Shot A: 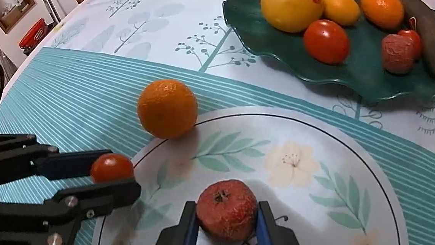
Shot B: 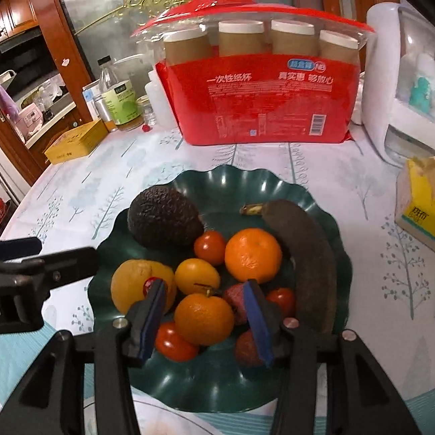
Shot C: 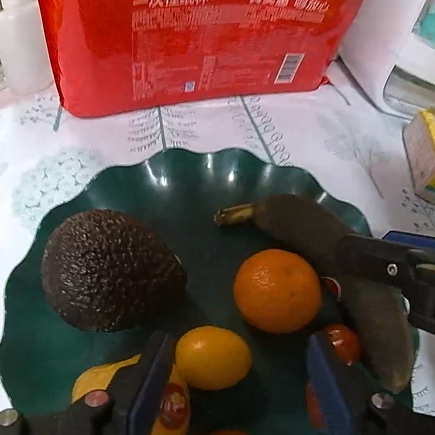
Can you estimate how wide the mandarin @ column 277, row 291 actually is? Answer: 4.5 cm.
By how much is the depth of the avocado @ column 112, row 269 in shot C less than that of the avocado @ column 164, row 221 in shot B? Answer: 3.9 cm.
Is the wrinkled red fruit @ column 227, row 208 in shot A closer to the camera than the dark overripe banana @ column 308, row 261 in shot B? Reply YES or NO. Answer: YES.
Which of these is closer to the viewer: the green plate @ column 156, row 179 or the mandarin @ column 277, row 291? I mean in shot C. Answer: The mandarin.
